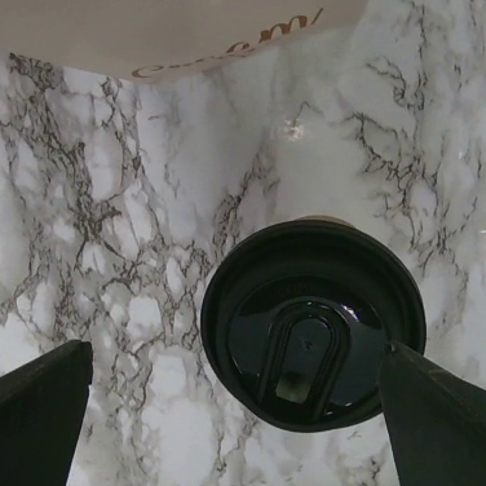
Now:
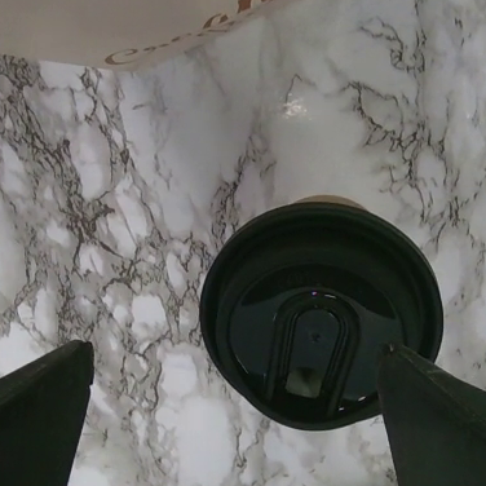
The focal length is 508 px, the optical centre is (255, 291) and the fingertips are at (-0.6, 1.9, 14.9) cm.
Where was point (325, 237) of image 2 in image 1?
[324, 253]
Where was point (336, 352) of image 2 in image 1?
[326, 359]
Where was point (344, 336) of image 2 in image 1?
[334, 345]
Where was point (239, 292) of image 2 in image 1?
[240, 298]
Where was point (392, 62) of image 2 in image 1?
[394, 98]
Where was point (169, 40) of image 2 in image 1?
[194, 61]
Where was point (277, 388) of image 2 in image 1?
[268, 391]
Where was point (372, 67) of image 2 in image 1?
[376, 101]
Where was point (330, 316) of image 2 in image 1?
[322, 325]
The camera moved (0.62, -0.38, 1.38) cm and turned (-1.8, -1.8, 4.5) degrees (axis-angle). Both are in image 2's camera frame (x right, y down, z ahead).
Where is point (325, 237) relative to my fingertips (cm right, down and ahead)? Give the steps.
In image 1: (324, 253)
Lens distortion: small
Without the rotation = (324, 253) rotated by (1.8, 1.8, -4.5) degrees = (337, 231)
Disparity in x = 337 - 325 = 12 px
Pixels from centre = 337 - 255 = 82 px
Depth = (focal length * move right - pixels from centre * move ahead) / disparity = (508 * 0.62 - 82 * 1.38) / 12 = (314.96 - 113.16) / 12 = 201.8 / 12 = 16.8 cm
Right of the camera = (x - centre x) * depth / focal length = (325 - 255) * 16.8 / 508 = 2.3 cm
Down from the camera = (y - centre y) * depth / focal length = (237 - 291) * 16.8 / 508 = -1.8 cm
From the fingertips = (right, down, depth) - fingertips = (2.3, -1.8, 16.8) - (-0.6, 1.9, 14.9) = (2.9, -3.7, 1.9) cm
Between the fingers? no
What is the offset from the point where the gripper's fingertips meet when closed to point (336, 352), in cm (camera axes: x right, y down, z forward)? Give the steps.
In image 1: (326, 359)
Lens distortion: small
Without the rotation = (326, 359) rotated by (1.8, 1.8, -4.5) degrees = (347, 337)
Disparity in y = 337 - 352 = -15 px
Pixels from centre = 337 - 291 = 46 px
Depth = (focal length * move down - pixels from centre * move ahead) / disparity = (508 * (-0.38) - 46 * 1.38) / (-15) = (-193.04 - 63.48) / (-15) = -256.52 / (-15) = 17.1 cm
Right of the camera = (x - centre x) * depth / focal length = (336 - 255) * 17.1 / 508 = 2.7 cm
Down from the camera = (y - centre y) * depth / focal length = (352 - 291) * 17.1 / 508 = 2.1 cm
From the fingertips = (right, down, depth) - fingertips = (2.7, 2.1, 17.1) - (-0.6, 1.9, 14.9) = (3.3, 0.2, 2.2) cm
Between the fingers? maybe
